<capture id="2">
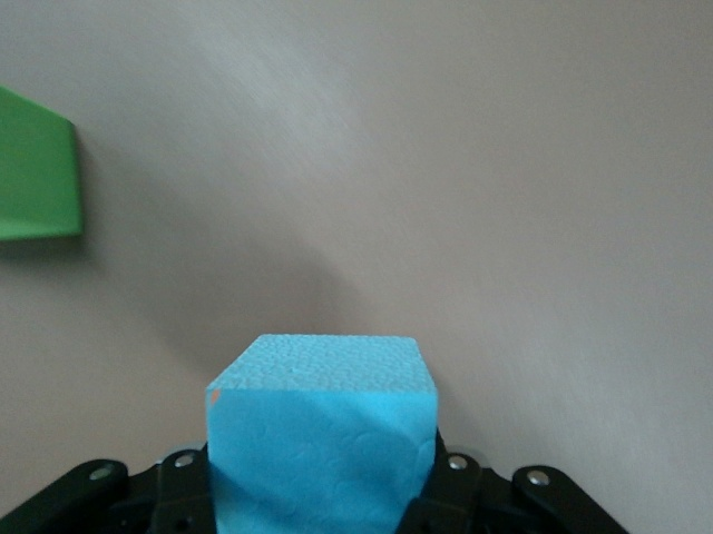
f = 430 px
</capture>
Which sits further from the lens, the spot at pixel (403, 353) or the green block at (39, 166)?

green block at (39, 166)

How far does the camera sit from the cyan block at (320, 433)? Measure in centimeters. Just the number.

11

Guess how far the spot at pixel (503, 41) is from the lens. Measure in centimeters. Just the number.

22

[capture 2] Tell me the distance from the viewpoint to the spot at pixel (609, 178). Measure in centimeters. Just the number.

22

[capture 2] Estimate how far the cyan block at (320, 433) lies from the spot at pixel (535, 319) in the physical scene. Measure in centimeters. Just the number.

15

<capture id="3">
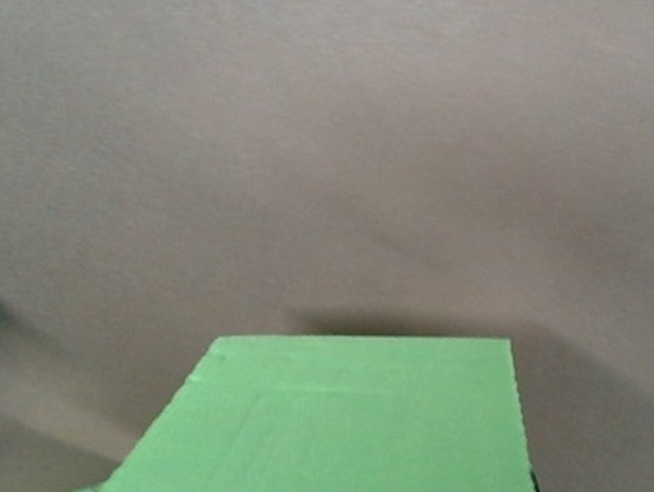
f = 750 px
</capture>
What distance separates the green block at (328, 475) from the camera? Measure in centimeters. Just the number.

10

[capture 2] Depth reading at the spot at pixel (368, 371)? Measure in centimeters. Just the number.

12

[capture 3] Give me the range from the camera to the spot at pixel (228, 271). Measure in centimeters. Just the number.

19

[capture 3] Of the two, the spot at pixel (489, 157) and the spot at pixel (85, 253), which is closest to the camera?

spot at pixel (489, 157)

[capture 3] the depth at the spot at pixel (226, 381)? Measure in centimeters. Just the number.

13

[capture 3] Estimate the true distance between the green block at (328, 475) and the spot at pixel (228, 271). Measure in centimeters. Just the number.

10

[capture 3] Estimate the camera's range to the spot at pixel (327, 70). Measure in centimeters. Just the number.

17

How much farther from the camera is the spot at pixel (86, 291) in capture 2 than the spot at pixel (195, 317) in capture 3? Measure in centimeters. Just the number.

3

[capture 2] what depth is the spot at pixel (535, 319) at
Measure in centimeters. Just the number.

22

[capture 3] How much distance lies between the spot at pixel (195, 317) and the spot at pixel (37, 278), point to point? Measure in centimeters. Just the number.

4

